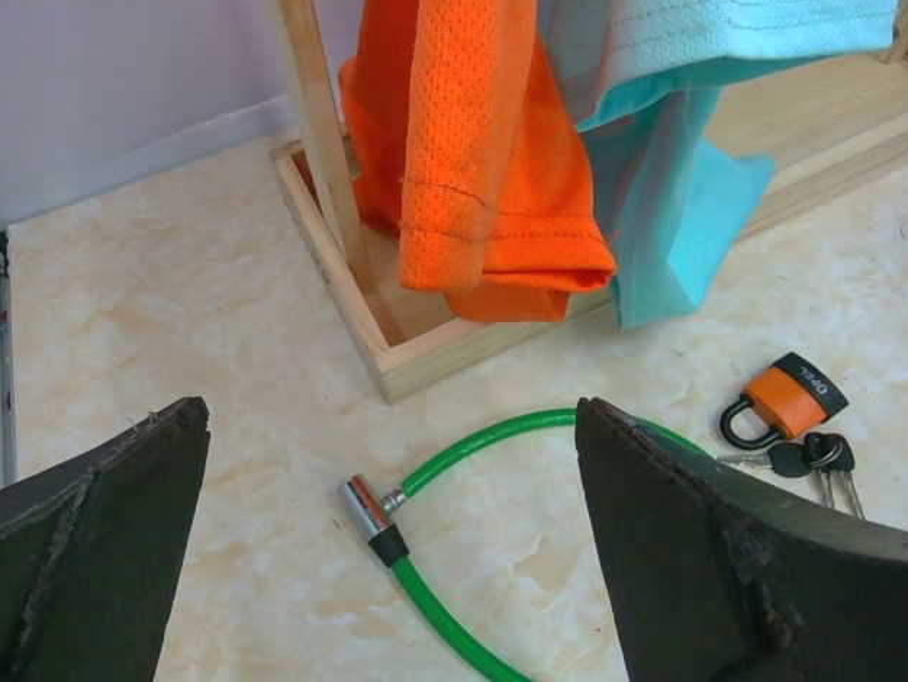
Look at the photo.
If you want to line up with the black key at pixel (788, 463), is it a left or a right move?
right
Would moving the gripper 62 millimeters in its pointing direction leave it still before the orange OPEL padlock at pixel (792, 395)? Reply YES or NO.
YES
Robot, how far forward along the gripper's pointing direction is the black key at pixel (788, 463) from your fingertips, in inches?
4.2 inches
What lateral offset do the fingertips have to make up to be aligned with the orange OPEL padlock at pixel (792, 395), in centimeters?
right: 25.3 centimeters
